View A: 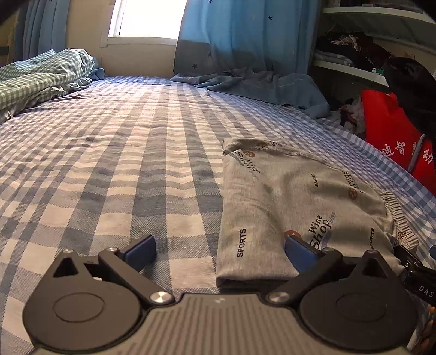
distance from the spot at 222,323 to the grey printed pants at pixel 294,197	18 centimeters.
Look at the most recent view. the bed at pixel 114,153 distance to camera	25 centimeters.
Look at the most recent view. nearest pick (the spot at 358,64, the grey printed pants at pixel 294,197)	The grey printed pants at pixel 294,197.
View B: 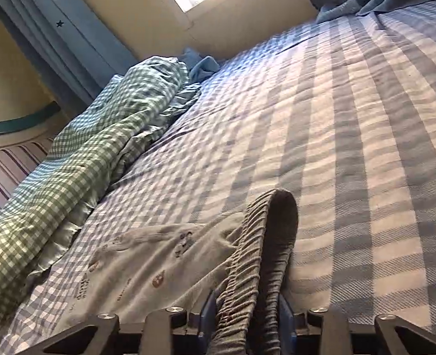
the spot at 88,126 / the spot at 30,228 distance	44 centimeters.
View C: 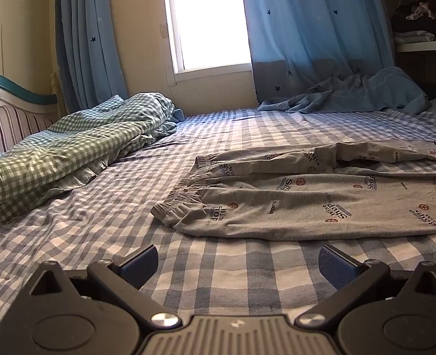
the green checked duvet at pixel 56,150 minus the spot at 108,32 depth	-70 centimeters.
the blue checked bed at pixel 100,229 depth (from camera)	37 centimeters.
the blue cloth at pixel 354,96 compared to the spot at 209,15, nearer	The blue cloth at pixel 354,96.
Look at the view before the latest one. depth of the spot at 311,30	87 centimeters.
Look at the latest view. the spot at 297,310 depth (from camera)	18 centimeters.
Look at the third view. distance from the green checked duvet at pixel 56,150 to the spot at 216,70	110 centimeters.
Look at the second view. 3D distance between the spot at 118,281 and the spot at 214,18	120 centimeters.
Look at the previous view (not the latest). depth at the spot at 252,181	34 centimeters.
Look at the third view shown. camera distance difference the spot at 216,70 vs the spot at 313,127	63 centimeters.
